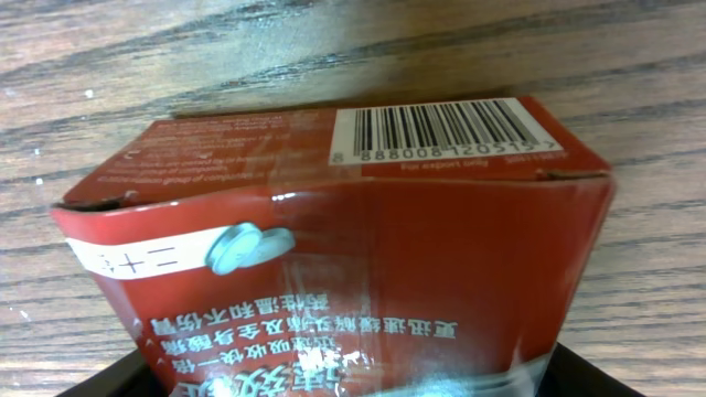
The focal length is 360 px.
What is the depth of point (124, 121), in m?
0.073
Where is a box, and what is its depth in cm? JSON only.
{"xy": [329, 251], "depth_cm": 4.9}
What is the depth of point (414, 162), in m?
0.047
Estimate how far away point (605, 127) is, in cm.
6.7
